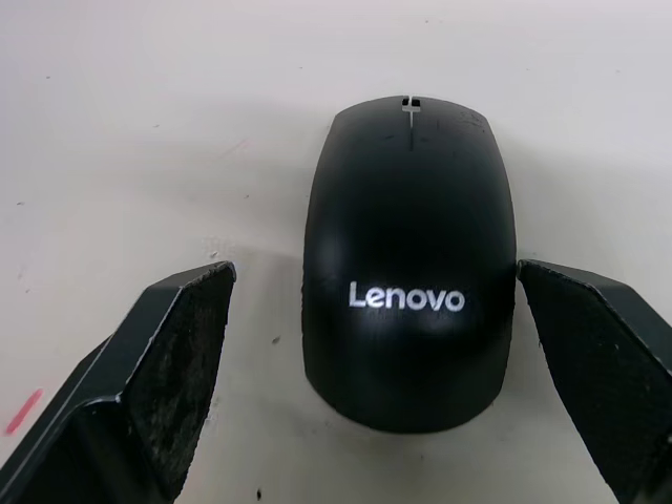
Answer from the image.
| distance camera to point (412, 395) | 0.09 metres |
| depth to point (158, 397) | 0.06 metres |
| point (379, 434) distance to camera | 0.10 metres |
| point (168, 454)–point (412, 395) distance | 0.05 metres |
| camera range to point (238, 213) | 0.14 metres |
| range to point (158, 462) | 0.06 metres |
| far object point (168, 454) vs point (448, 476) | point (448, 476) |
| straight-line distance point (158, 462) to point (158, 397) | 0.01 metres |
